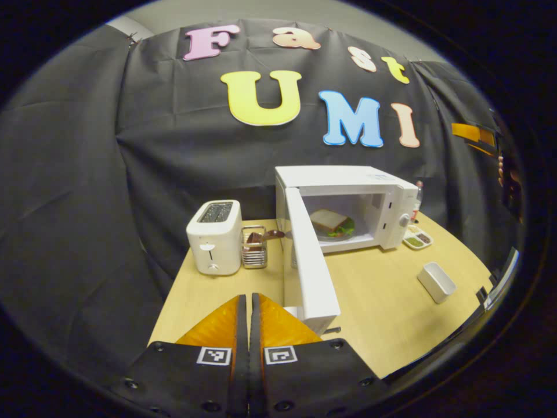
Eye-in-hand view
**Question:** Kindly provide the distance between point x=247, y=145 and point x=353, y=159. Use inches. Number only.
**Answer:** 19.7

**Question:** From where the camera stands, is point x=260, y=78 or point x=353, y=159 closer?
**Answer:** point x=260, y=78

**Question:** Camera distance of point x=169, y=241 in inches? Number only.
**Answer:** 33.2

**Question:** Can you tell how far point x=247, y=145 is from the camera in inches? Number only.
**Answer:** 27.5

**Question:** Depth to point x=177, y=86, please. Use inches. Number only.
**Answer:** 21.3

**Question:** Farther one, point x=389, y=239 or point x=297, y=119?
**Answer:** point x=297, y=119

